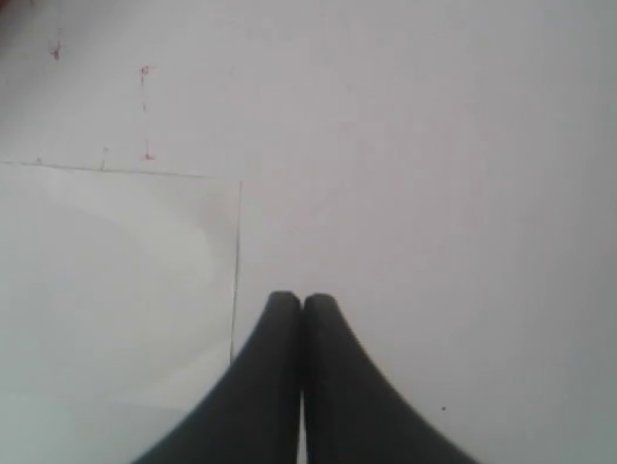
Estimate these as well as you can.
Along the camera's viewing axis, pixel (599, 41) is 237 mm out.
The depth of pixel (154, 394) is 261 mm.
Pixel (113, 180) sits 254 mm from the camera.
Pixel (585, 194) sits 242 mm from the camera.
